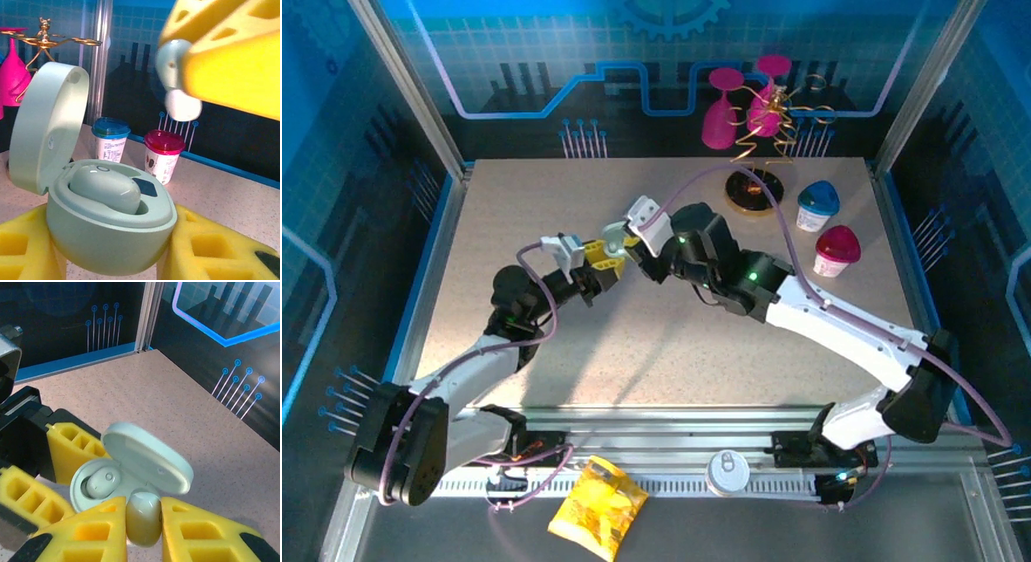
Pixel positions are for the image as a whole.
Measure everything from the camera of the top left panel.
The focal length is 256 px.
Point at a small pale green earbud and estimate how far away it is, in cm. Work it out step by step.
Location: (104, 192)
Endpoints: (74, 173), (139, 200)
Apparent size = √((139 − 74)² + (200 − 173)²) = 70 px
True size ≈ 2.0 cm
Depth = focal length × true size ÷ apparent size = 256 × 2.0 ÷ 70 = 7.3 cm
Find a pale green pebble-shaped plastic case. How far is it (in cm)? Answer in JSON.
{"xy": [107, 234], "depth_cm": 5.9}
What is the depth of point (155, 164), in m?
0.569
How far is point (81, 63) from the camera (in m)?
0.840
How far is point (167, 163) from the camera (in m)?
0.560
